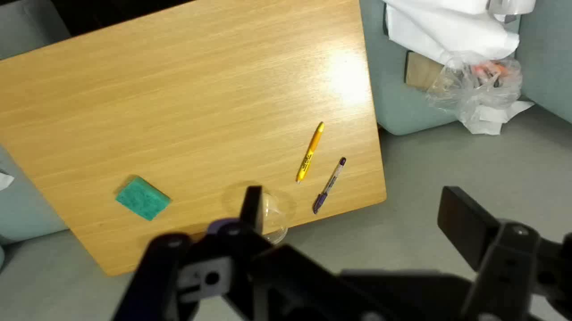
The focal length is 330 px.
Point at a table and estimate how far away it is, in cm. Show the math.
Position in the image: (201, 88)
Edges: (19, 167), (371, 90)
Size in the image = √((371 - 19)² + (167 - 90)²) = 360 px
Real size ≈ 64.3 cm
Depth = focal length · real size / size in the image = 330 · 64.3 / 360 = 58.9 cm
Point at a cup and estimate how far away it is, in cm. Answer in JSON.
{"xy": [274, 220], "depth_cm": 71.6}
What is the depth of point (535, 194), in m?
0.730
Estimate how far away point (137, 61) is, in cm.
51.6
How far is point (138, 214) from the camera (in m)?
0.651
